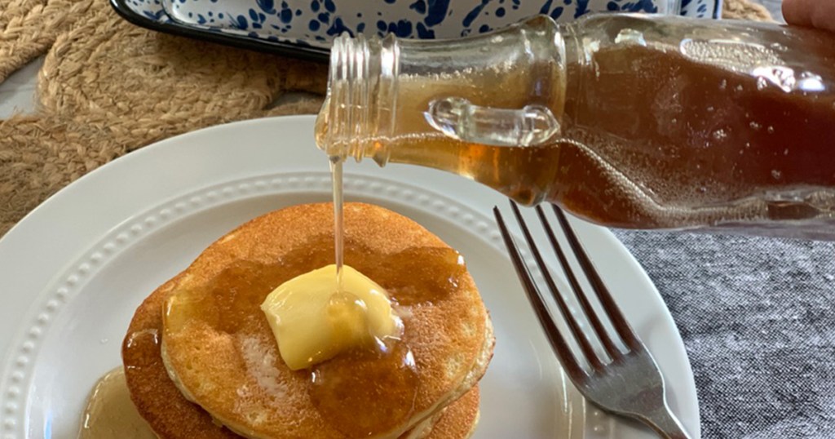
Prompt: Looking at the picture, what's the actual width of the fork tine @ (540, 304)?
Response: 3 mm

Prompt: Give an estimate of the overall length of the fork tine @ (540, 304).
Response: 51 mm

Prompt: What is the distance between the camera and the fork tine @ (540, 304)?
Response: 321 mm

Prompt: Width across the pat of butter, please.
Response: 30 mm

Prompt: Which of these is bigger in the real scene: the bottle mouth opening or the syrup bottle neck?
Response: The syrup bottle neck

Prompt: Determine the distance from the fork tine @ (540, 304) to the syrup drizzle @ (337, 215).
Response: 64 mm

